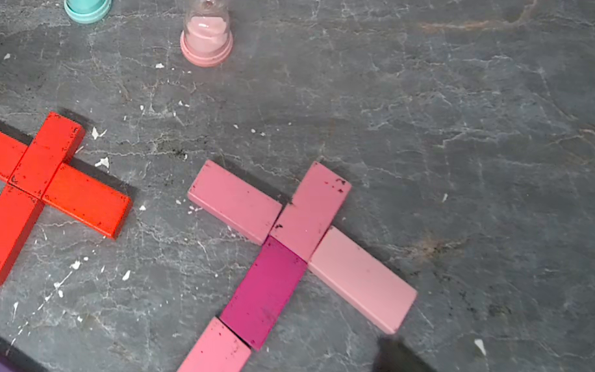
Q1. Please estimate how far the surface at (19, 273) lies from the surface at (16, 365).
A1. Approximately 5.4 cm.

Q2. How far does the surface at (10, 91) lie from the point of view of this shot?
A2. It's 30.9 cm away.

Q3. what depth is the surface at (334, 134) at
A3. It's 35.0 cm away.

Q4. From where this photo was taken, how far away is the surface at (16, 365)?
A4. Around 26.4 cm.

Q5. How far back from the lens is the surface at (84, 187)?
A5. Estimated at 29.0 cm.

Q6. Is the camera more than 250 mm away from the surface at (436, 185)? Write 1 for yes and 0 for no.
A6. 1

